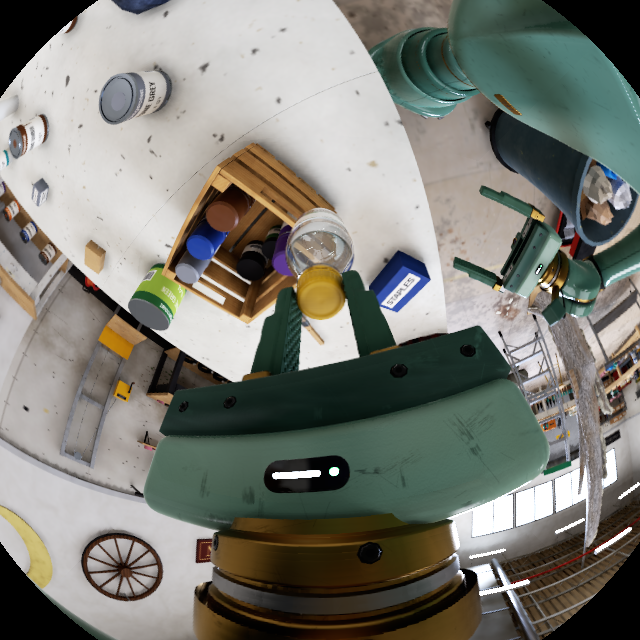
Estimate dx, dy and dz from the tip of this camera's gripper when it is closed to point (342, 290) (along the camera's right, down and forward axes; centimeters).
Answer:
(1.3, 0.1, -1.4)

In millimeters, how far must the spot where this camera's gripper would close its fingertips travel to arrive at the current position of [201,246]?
321

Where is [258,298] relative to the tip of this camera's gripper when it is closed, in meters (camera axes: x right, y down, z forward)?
(-0.160, -0.037, 0.439)

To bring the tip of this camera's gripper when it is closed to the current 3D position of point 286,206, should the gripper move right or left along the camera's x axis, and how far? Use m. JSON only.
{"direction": "left", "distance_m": 0.057}

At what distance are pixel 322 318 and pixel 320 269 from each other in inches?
1.22

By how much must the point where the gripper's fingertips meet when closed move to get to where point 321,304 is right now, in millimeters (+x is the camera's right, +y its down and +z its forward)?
(0, 9, -9)

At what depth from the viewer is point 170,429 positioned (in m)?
0.061

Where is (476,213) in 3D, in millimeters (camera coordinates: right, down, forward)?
(1094, -744, 1268)

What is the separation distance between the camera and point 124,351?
222.2cm

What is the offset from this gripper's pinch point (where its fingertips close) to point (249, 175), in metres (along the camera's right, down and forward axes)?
(-0.112, -0.210, 0.159)

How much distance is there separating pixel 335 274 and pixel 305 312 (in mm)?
30

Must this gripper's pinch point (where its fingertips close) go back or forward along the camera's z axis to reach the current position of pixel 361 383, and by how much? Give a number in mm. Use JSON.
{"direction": "back", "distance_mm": 93}

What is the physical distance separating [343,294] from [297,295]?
0.028 m

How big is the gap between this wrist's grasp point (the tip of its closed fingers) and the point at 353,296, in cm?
3.8

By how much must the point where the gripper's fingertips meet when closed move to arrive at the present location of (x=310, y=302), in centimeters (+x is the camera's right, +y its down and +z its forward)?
(-0.6, 0.7, -0.9)

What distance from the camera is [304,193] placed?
42.5 centimetres

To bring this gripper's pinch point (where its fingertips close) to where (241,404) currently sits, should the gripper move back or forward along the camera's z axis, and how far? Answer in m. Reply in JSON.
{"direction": "back", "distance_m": 0.088}

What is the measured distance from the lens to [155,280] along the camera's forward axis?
61.7cm

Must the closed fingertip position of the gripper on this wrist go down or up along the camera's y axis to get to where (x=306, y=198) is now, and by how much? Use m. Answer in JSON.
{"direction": "up", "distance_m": 0.229}

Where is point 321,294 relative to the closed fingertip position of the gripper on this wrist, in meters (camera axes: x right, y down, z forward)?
(0.000, 0.003, -0.013)
